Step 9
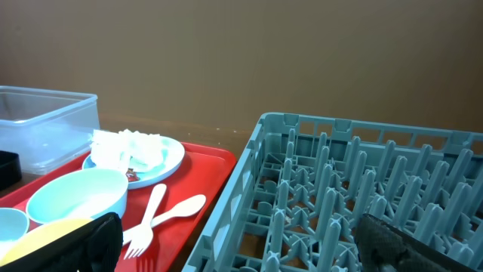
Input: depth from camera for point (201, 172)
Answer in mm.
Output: Roughly 460 mm.
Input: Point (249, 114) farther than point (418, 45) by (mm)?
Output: Point (249, 114) sits 142 mm further back.
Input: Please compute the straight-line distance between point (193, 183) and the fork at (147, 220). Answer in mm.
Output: Close to 115 mm.
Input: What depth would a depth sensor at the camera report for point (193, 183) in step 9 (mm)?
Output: Its depth is about 429 mm.
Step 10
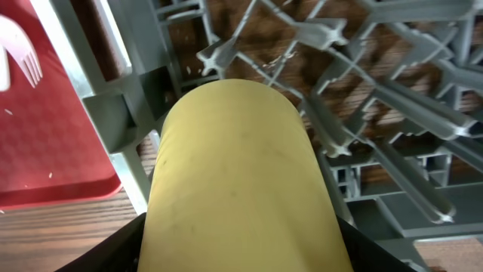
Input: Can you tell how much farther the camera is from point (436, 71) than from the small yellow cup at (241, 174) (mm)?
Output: Roughly 115 mm.
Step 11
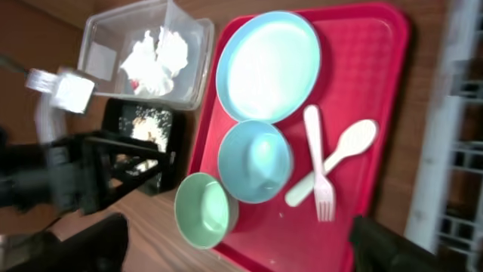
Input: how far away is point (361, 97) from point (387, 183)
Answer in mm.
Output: They're about 113 mm apart.
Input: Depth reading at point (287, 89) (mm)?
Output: Close to 379 mm.
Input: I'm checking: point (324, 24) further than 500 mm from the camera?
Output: No.
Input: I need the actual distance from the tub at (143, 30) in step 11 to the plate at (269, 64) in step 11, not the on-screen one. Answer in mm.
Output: About 335 mm.
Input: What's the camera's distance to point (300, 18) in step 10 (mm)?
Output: Depth: 174 mm.
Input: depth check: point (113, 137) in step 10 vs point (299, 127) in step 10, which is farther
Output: Point (113, 137) in step 10 is deeper.
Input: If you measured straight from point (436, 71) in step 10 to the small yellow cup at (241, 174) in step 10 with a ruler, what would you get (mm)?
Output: 197 mm or so.
